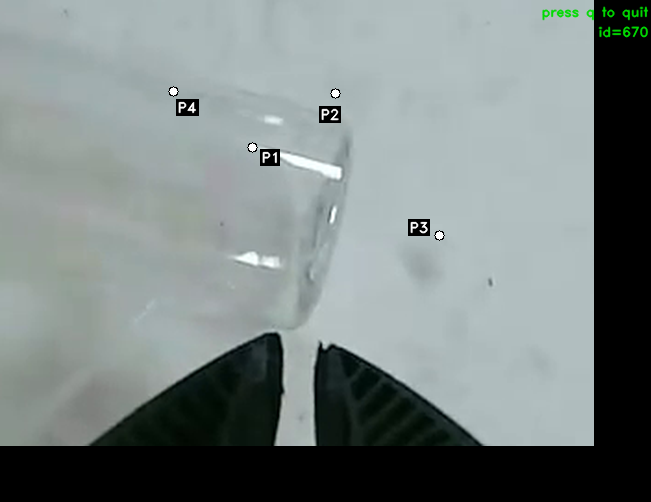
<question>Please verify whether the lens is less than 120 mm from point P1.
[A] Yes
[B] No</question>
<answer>B</answer>
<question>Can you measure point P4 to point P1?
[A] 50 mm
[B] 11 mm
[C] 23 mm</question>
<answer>C</answer>
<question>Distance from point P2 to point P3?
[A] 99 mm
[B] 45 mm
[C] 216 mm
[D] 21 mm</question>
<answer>B</answer>
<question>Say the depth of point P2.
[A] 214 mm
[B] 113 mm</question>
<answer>A</answer>
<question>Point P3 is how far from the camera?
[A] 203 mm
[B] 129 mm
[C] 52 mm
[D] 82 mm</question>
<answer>A</answer>
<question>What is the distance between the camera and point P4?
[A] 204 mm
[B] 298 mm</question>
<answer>A</answer>
